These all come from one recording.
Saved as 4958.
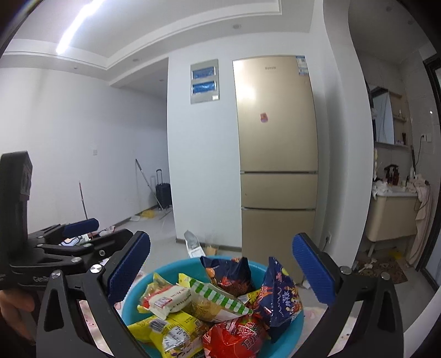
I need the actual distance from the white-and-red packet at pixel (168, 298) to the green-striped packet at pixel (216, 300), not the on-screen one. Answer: about 0.08 metres
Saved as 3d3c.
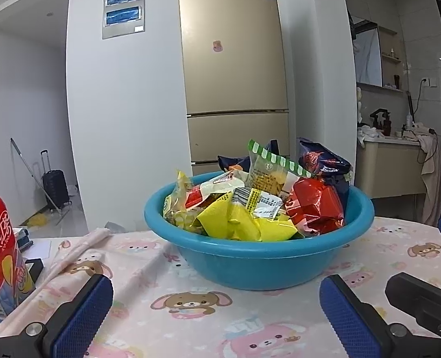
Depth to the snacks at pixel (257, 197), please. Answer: about 0.28 metres
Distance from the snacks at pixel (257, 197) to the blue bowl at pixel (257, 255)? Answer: about 0.08 metres
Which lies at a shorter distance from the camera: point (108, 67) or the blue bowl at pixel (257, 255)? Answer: the blue bowl at pixel (257, 255)
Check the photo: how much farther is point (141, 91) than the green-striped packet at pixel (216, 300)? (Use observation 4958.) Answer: about 2.46 metres
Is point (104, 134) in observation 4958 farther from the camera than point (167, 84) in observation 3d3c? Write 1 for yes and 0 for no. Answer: 1
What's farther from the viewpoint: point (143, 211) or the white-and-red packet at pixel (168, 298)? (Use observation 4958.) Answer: point (143, 211)
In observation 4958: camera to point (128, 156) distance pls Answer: about 2.66 metres
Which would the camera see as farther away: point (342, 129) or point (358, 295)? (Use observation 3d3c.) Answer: point (342, 129)
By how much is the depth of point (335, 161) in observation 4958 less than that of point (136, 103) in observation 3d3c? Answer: 0.48 metres
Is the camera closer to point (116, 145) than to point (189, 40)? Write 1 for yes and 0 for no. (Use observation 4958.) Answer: 0
